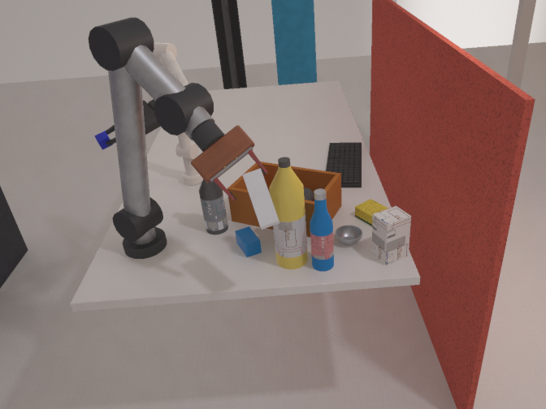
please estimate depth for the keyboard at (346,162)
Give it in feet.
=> 5.9
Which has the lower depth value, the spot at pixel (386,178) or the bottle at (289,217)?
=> bottle at (289,217)
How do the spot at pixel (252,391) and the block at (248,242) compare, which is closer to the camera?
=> block at (248,242)
